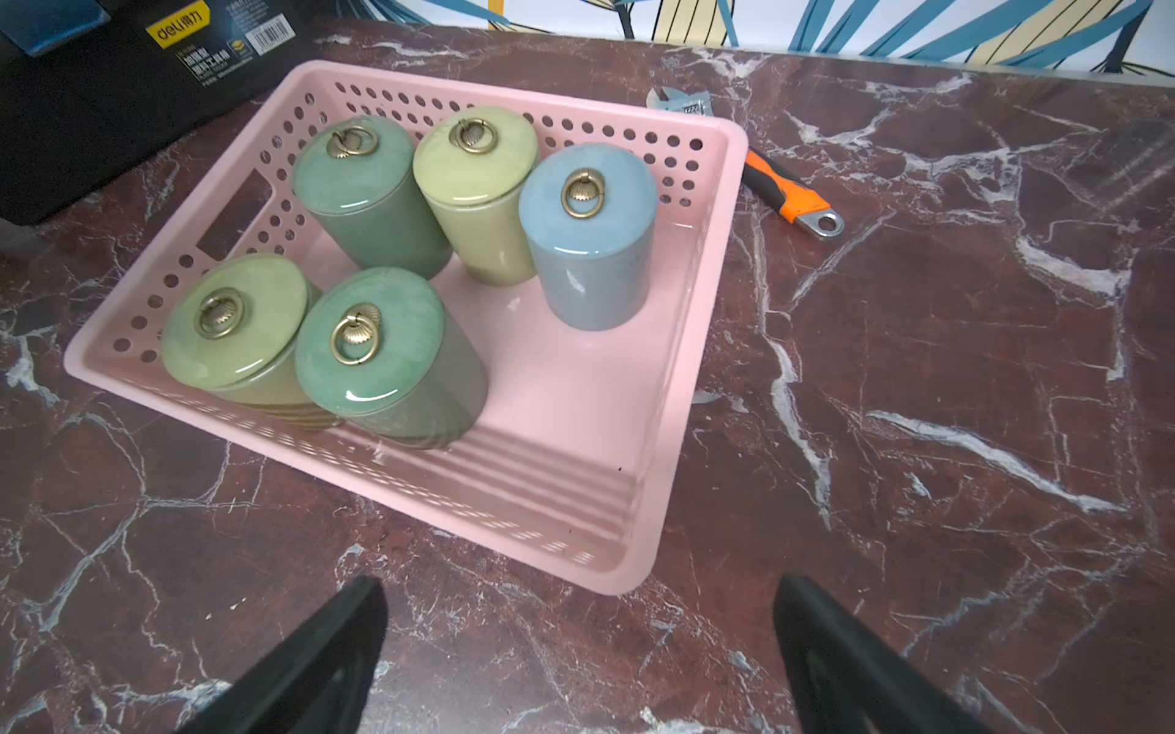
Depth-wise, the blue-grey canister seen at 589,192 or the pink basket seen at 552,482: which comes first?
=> The blue-grey canister.
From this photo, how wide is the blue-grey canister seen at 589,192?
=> 69mm.
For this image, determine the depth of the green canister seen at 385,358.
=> 202mm.
